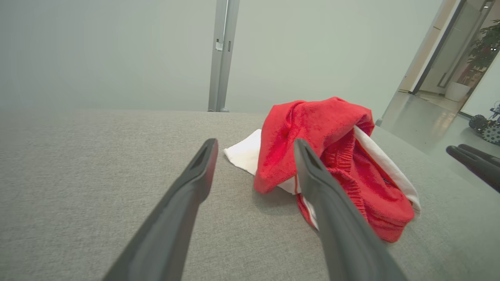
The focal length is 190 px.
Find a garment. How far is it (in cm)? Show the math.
Position in the image: (330, 122)
Edges: (273, 106), (394, 241)
Apparent size = √((394 - 273)² + (241 - 106)²) = 181 px
True size ≈ 21.8 cm
Distance from the camera = focal length × true size / apparent size = 190 × 21.8 / 181 = 22.9 cm
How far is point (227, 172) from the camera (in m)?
0.272
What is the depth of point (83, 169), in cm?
23.0
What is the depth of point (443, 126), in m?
2.435
